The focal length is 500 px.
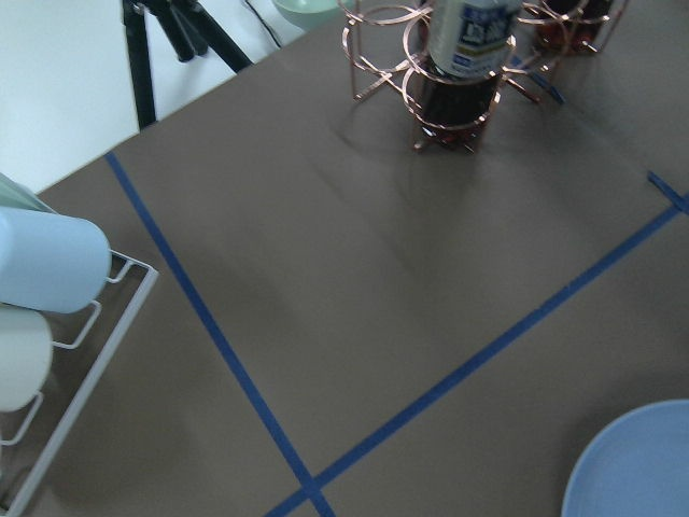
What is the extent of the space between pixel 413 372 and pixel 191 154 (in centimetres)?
28.5

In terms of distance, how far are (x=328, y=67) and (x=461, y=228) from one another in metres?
0.217

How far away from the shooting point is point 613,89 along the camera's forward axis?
0.469m

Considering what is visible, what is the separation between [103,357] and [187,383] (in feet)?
0.241

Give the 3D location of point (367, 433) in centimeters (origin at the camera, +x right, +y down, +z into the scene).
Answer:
(1.7, 12.7, 36.8)

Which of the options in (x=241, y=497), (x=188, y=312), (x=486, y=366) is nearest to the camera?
(x=241, y=497)

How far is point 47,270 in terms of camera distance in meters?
0.328

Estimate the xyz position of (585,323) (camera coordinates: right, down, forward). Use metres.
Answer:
(0.187, 0.048, 0.390)

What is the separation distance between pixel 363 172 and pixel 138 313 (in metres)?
0.225

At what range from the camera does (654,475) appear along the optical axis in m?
0.354

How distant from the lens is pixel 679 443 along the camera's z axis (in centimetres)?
35.8

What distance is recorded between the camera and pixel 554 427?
363mm

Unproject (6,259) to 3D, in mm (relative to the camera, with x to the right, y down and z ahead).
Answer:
(-206, -1, 304)

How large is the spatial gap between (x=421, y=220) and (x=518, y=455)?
0.195 m

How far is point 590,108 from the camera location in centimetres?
46.0

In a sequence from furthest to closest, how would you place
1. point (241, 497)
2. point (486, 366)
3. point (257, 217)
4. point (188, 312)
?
point (257, 217) → point (188, 312) → point (486, 366) → point (241, 497)

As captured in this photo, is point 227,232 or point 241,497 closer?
point 241,497

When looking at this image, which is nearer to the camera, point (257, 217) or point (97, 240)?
point (97, 240)

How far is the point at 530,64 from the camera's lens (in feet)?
1.588

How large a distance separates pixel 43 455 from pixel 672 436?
0.464m

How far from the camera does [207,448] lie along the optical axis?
370mm

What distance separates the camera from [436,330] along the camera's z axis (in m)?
0.391

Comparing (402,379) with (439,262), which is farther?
(439,262)
